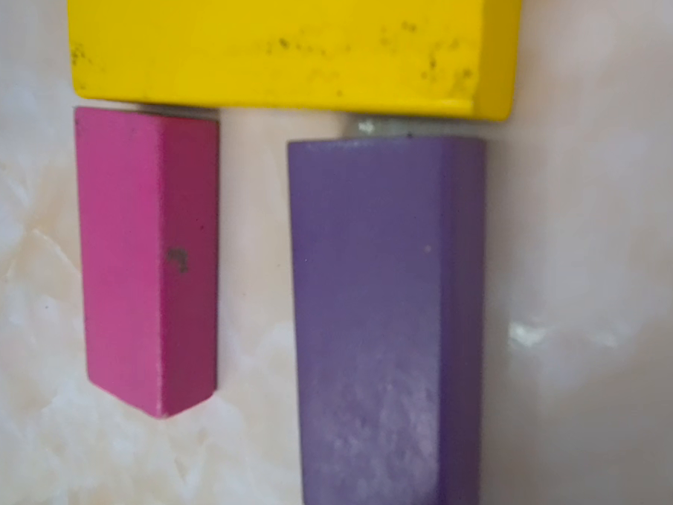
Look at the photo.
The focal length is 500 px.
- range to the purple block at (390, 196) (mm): 72
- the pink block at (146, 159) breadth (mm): 30
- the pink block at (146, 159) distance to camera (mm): 99
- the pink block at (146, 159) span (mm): 59
